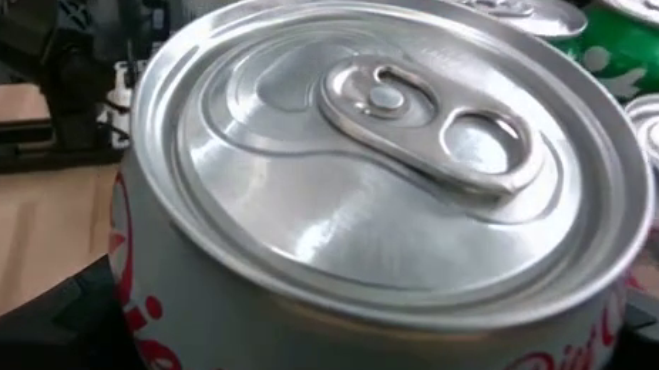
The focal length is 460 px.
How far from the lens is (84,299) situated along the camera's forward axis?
0.07 m

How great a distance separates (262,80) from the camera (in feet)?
0.24

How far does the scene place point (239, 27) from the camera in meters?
0.08

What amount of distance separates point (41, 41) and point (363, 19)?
409mm

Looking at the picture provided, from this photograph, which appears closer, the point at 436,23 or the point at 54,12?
the point at 436,23

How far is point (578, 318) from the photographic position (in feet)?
0.18

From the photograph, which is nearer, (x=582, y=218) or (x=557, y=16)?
(x=582, y=218)

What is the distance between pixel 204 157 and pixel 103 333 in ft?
0.10

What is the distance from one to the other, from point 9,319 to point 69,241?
41.3 centimetres

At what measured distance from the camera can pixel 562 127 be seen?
7.6 cm

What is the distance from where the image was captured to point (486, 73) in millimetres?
81

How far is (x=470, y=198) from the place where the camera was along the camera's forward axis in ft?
0.20

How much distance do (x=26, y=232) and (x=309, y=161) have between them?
1.514ft

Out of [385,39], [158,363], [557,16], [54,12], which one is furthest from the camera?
[54,12]

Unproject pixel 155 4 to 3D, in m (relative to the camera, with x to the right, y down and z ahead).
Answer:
(-0.822, -0.853, 2.093)

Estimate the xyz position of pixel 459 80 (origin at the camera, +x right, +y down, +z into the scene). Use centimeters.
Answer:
(2.1, -1.7, 7.8)

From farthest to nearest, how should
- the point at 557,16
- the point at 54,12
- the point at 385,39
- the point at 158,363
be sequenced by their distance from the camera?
the point at 54,12 → the point at 557,16 → the point at 385,39 → the point at 158,363

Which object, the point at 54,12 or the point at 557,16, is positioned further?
the point at 54,12

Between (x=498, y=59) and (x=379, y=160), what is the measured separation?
0.04 metres

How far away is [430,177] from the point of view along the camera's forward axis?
0.207ft

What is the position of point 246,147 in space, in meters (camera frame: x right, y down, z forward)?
(-0.011, -0.005, 0.063)

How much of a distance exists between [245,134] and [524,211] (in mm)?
39

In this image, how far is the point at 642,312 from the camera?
69 millimetres
